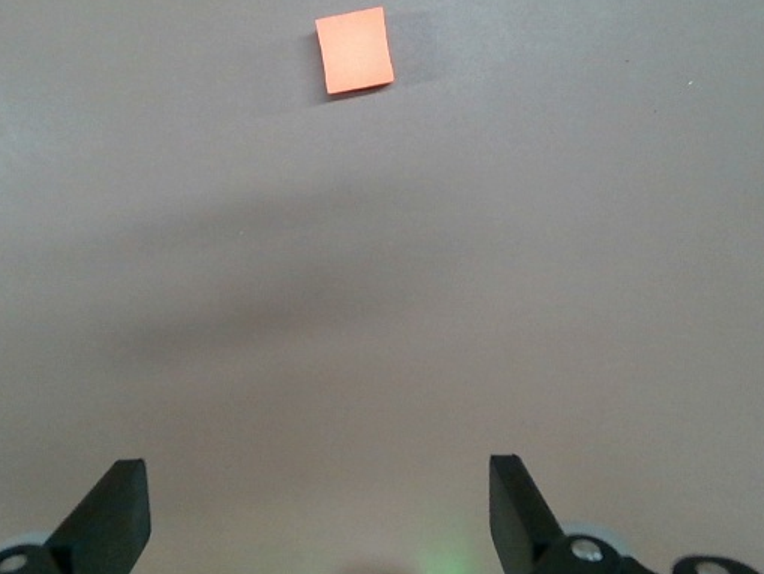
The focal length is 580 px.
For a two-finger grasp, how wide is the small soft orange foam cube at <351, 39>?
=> roughly 5.7 cm
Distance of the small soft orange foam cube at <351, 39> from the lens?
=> The camera is 50.8 cm from the small soft orange foam cube at <351, 39>.
